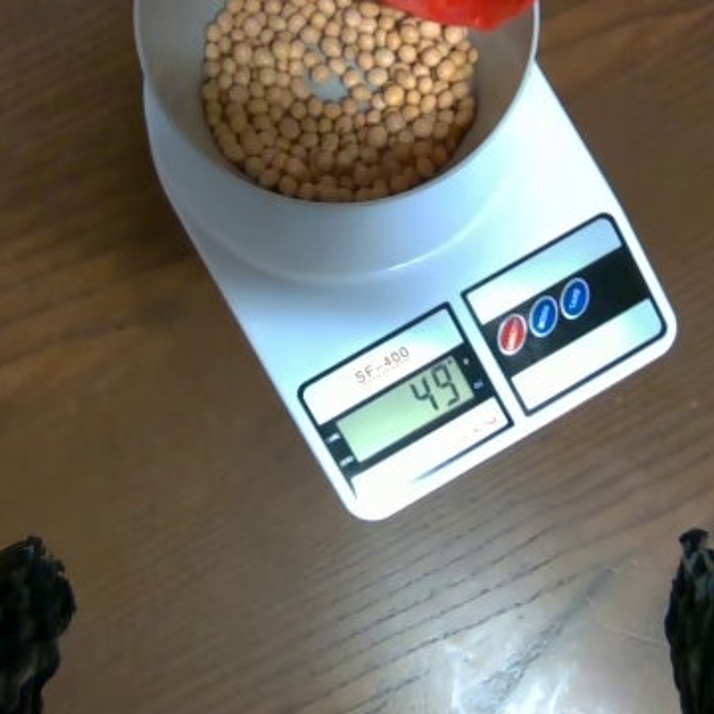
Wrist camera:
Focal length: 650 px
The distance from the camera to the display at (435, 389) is 25.0 cm.
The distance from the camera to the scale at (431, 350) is 24.8 cm.
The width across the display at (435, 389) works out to 1.9 cm.
